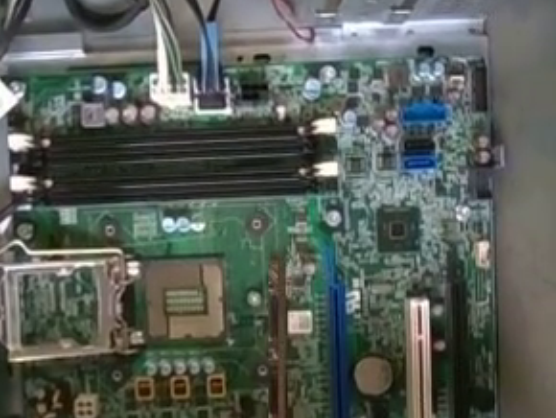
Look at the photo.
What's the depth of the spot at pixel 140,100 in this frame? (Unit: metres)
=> Maybe 0.385 metres.
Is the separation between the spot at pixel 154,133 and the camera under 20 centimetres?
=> No
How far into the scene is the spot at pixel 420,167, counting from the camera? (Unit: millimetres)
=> 385 millimetres.
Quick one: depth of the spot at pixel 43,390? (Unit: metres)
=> 0.368 metres, roughly.
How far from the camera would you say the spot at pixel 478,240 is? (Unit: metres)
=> Depth: 0.394 metres.
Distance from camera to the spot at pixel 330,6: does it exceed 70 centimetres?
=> No
